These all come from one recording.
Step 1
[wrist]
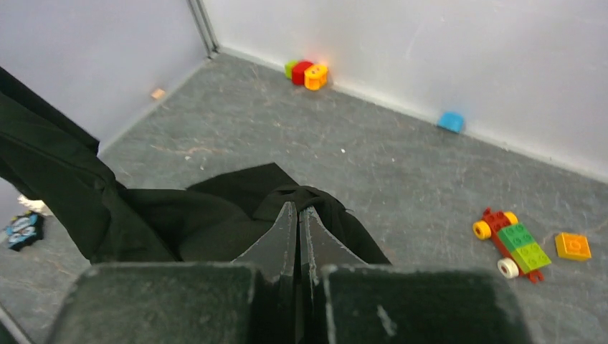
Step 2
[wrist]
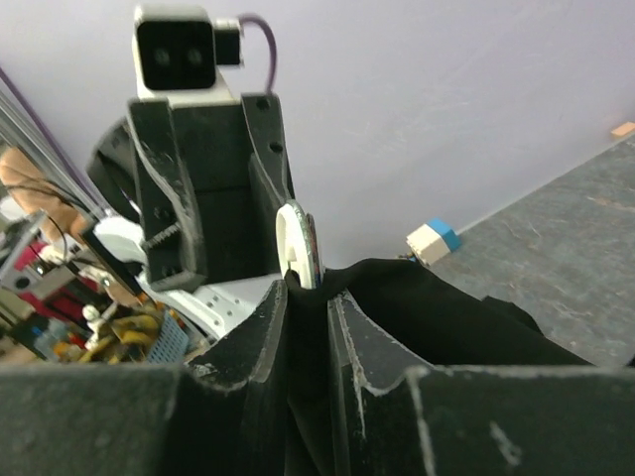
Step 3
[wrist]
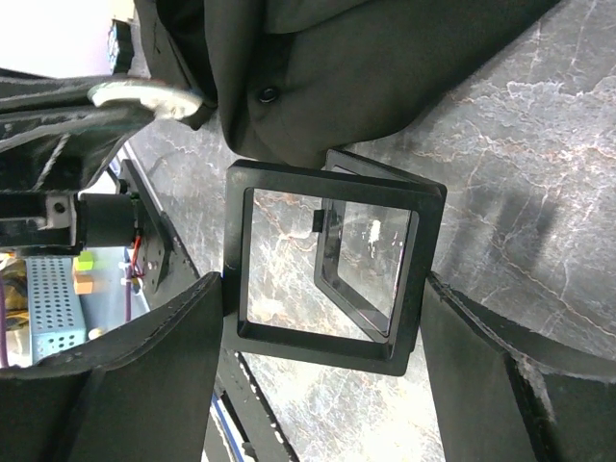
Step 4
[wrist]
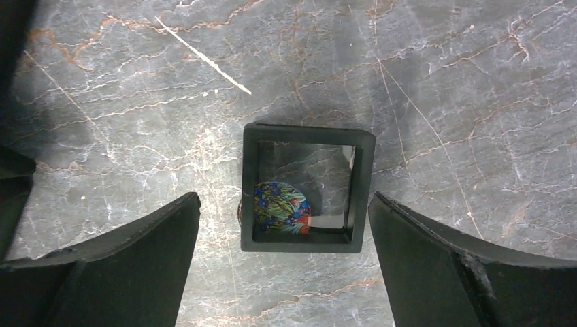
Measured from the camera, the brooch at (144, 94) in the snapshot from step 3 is 16.5 cm away.
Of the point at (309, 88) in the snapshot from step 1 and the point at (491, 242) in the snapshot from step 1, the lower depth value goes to the point at (491, 242) in the snapshot from step 1.
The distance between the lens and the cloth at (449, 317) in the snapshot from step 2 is 14.1 cm.
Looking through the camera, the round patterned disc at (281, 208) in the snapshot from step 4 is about 17.0 cm away.
